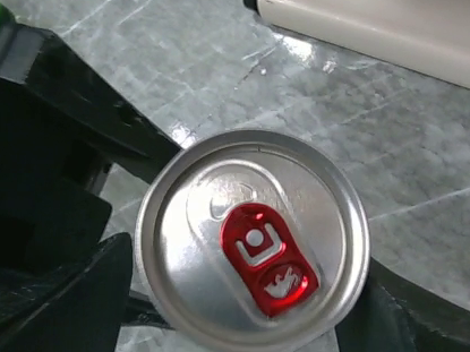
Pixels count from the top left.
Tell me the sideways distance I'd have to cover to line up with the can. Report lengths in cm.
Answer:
0.8 to the right
